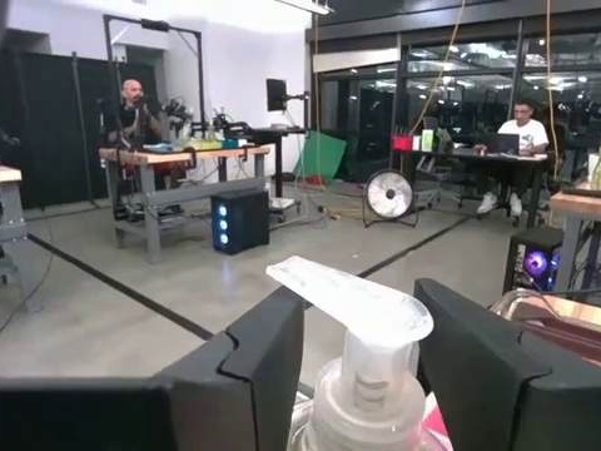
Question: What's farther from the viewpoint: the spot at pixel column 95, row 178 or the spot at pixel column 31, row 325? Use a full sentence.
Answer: The farther one is the spot at pixel column 95, row 178.

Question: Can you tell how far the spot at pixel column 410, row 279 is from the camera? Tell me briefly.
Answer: 2.87 metres, roughly.

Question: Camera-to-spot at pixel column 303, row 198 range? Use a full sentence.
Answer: The spot at pixel column 303, row 198 sits about 5.05 metres away.

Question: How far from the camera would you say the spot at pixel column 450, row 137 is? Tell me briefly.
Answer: Close to 4.02 metres.

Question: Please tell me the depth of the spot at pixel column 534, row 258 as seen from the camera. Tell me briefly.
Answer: It's 2.07 metres away.

